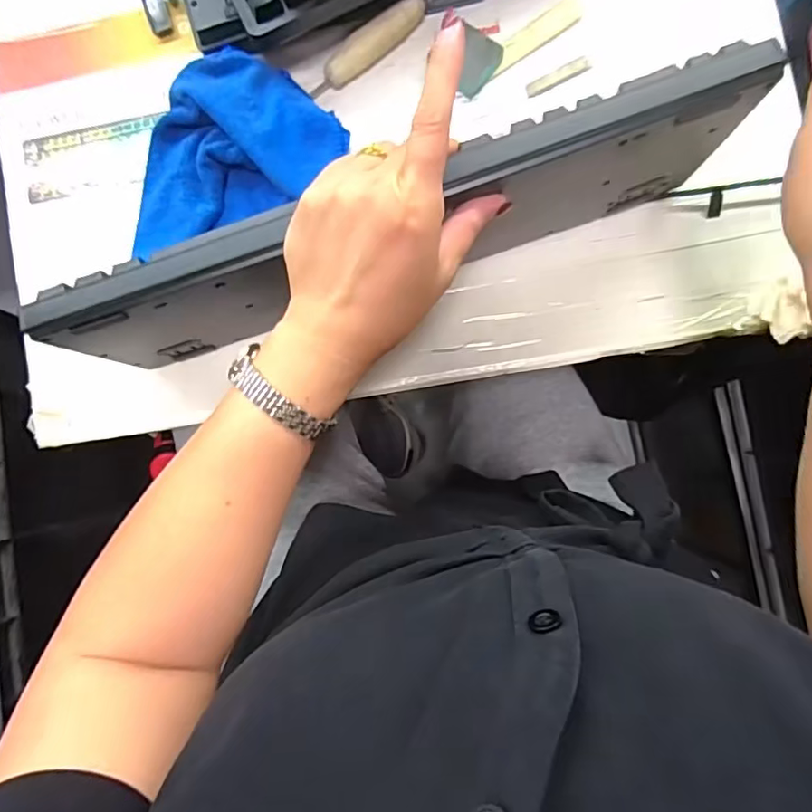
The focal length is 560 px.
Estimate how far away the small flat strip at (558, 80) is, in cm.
43.9
